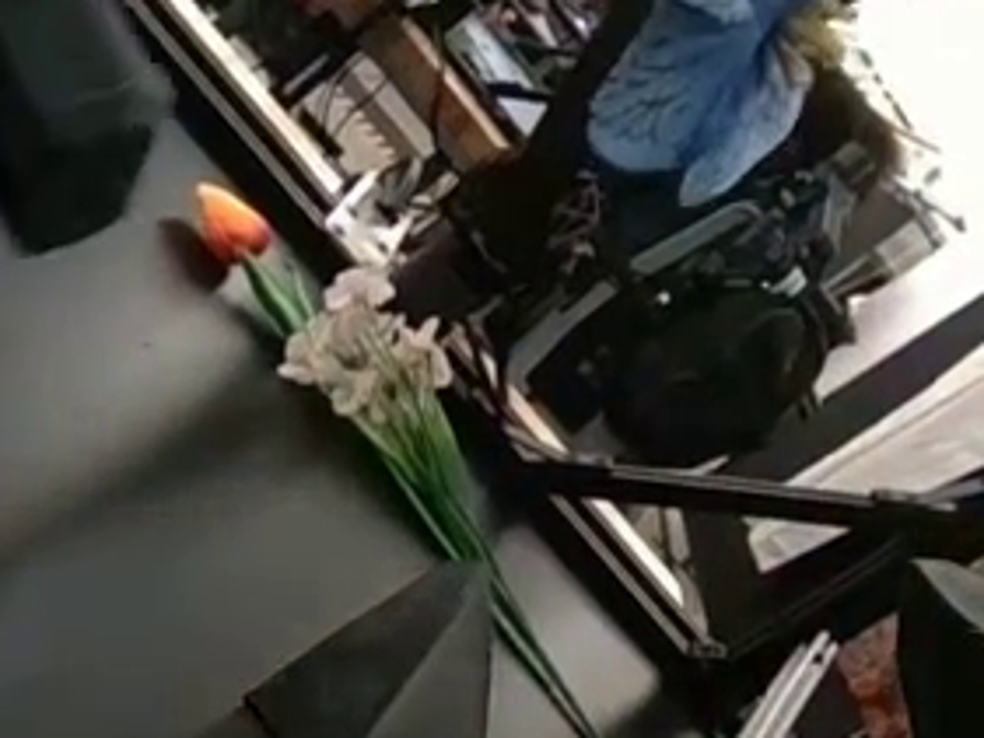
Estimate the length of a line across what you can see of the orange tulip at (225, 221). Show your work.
Real size ≈ 4.3 cm
Opposite edges: (196, 193), (258, 254)
Size in pixels = √((258 - 196)² + (254 - 193)²) = 87 px
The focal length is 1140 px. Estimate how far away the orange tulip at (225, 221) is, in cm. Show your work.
Depth = focal length · real size / size in pixels = 1140 · 4.3 / 87 = 56.3 cm
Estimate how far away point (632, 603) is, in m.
0.824
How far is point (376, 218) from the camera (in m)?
0.815
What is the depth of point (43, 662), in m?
0.324
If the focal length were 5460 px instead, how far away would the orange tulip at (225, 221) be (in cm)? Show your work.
Depth = focal length · real size / size in pixels = 5460 · 4.3 / 87 = 269.9 cm
